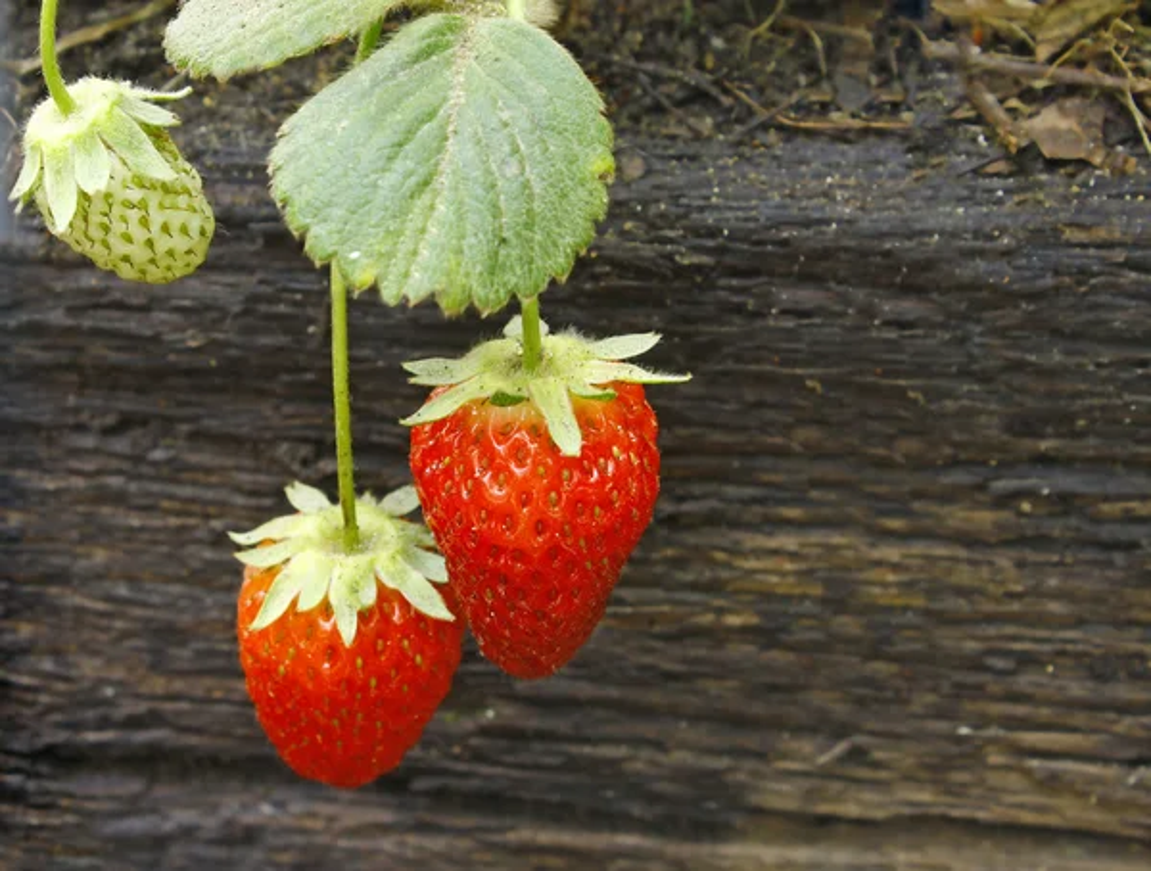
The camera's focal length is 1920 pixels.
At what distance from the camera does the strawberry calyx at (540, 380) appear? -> Approximately 25.6 centimeters
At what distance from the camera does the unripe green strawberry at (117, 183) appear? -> Approximately 25.0 centimeters
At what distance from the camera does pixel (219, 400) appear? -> Approximately 33.3 centimeters
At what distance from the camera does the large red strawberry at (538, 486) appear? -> Approximately 25.6 centimeters
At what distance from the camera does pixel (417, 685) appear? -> Approximately 29.4 centimeters
